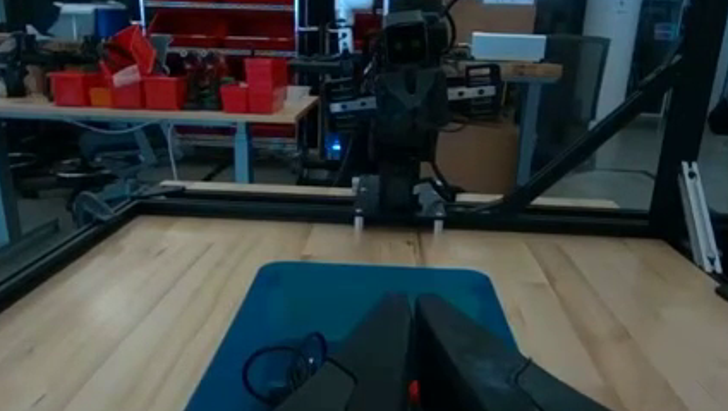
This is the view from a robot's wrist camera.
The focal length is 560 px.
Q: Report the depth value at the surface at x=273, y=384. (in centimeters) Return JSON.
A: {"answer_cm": 37.9}
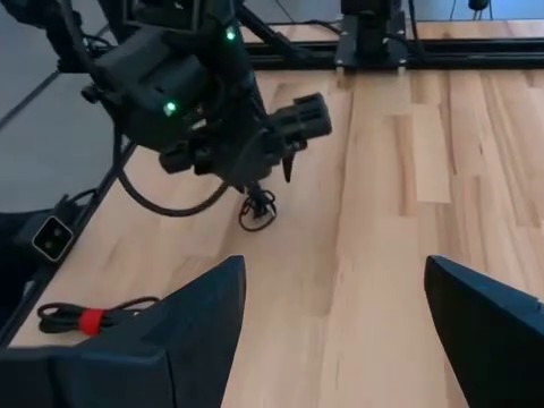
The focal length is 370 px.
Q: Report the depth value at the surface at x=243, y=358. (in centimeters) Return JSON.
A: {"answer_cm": 35.3}
